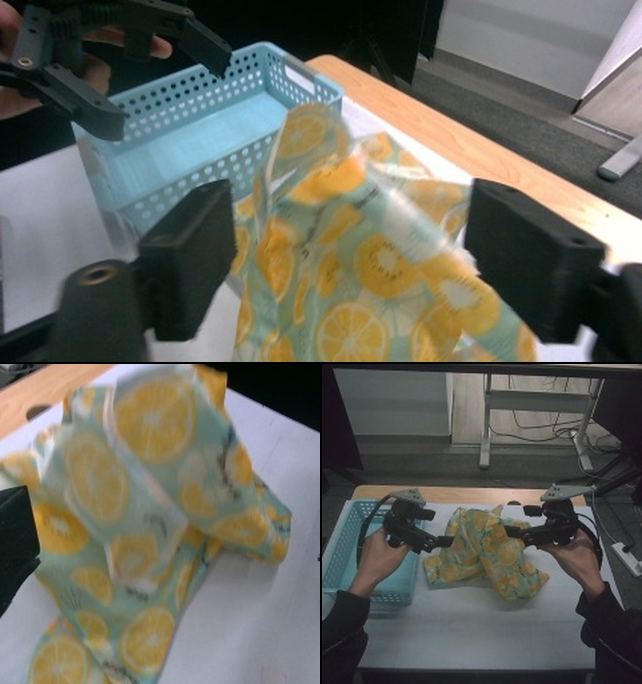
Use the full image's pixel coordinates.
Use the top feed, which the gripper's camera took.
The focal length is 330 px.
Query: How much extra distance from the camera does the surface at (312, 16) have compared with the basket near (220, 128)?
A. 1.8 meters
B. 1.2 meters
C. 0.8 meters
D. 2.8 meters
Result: C.
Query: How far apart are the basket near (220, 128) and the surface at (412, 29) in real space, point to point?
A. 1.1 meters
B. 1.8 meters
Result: A.
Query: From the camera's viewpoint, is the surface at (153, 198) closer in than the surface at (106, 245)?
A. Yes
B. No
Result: A.
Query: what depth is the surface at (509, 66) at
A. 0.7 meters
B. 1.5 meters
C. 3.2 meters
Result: B.
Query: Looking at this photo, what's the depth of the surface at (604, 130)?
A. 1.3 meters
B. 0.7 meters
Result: A.
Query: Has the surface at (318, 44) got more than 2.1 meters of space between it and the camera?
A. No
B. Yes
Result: A.
